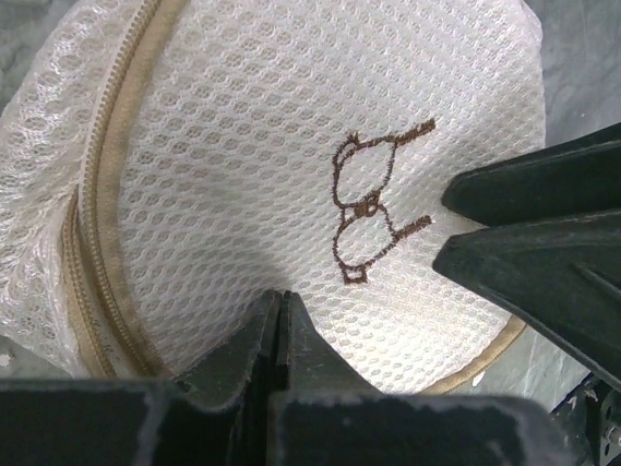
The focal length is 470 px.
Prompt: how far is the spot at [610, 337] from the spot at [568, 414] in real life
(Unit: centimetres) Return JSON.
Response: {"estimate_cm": 20.8}

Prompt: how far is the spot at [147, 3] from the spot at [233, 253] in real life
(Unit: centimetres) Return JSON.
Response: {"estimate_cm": 6.2}

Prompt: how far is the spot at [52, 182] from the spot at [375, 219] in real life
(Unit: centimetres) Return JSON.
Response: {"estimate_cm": 9.1}

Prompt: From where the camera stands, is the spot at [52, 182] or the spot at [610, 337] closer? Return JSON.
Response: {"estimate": "spot at [52, 182]"}

